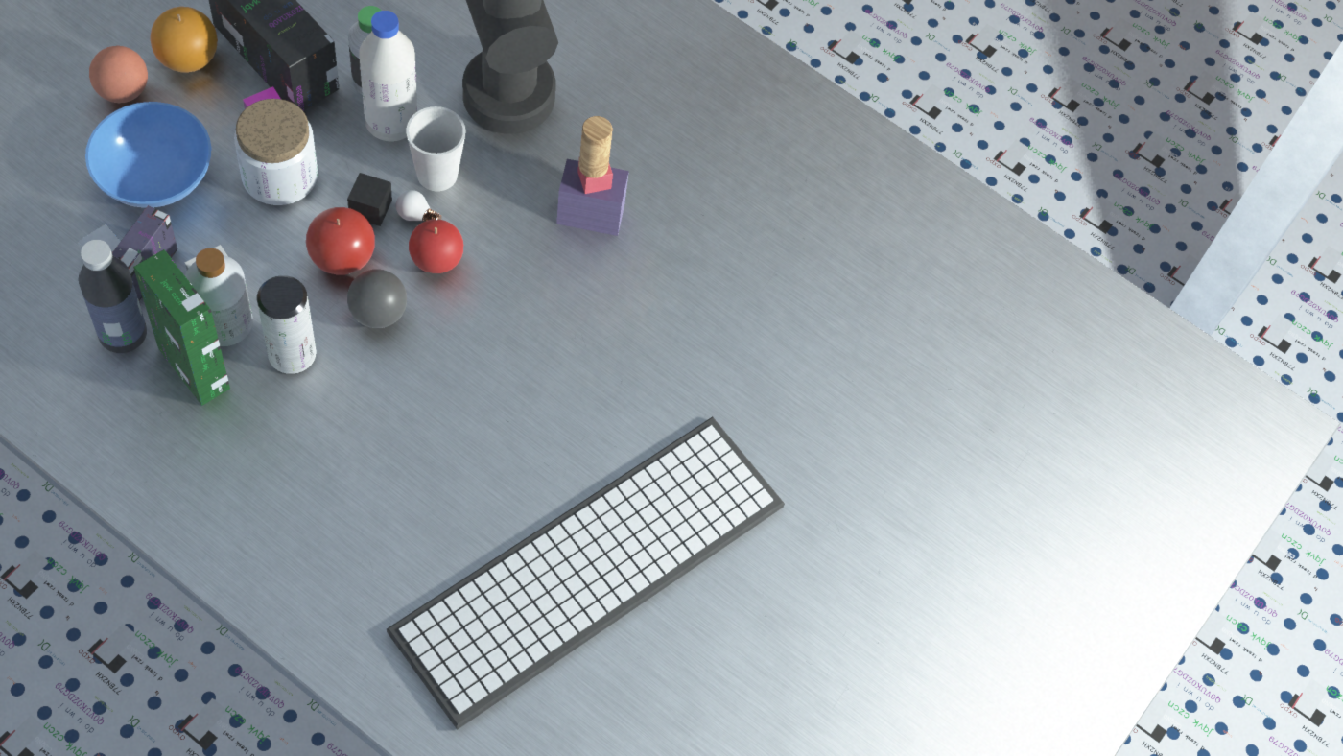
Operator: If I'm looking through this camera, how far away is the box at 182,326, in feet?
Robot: 6.4 ft.
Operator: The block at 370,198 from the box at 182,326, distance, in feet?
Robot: 1.1 ft.
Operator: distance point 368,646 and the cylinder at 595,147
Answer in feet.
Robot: 2.0 ft.
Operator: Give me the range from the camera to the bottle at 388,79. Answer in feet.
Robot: 7.2 ft.
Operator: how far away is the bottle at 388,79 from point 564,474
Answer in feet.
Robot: 1.6 ft.
